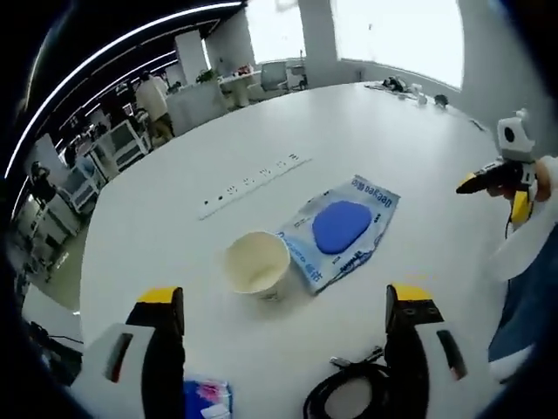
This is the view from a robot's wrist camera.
[request] Give the depth of the surface at x=153, y=256 relative to the camera.
[reply] Around 28.2cm.
[request] The surface at x=172, y=69: how much farther than the surface at x=212, y=106?
[reply] Around 232.9cm.
[request] In this image, which is closer: the surface at x=377, y=106 or the surface at x=151, y=265?
[reply] The surface at x=151, y=265.
[request] Say the depth of the surface at x=324, y=198.
[reply] Around 31.2cm.
[request] please estimate depth for the surface at x=198, y=72
[reply] Around 387.6cm.
[request] Calculate the distance from the surface at x=153, y=256 to the surface at x=324, y=198.
[reply] Around 34.5cm.
